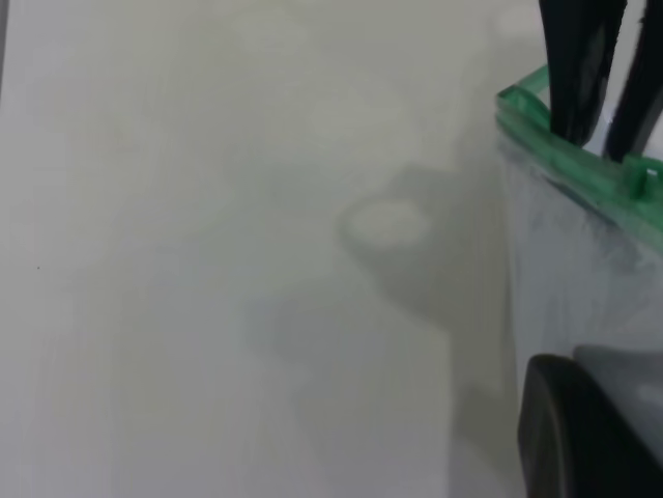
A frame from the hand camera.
Where along the depth axis is the surface at <28, 426>, counting from the camera (inches)? Reply in plain English.
=> Depth: 13.5 in.
I'm trying to figure out if the surface at <506, 450> or the surface at <42, 331> is closer to the camera. Which? Reply in plain English.
=> The surface at <506, 450>, by the look of it.
Estimate the distance that separates the surface at <28, 426> and the surface at <40, 465>. Answer in inches. Reply in plain English.
=> Somewhere around 0.9 in.
How far does the surface at <40, 465> lie from the point of view of this shot (inches)? Reply in plain English.
=> It's roughly 13.1 in from the lens.
Tell me how far into the scene the surface at <49, 442> sits, measured from the camera. Answer in inches. Reply in plain English.
=> 13.3 in from the camera.
Let me know the depth of the surface at <252, 475>. Answer in inches. Reply in plain English.
=> I'd say 12.4 in.
Tell me the distance from the camera to the surface at <269, 374>. Answer in inches. Reply in plain English.
=> Depth: 13.3 in.
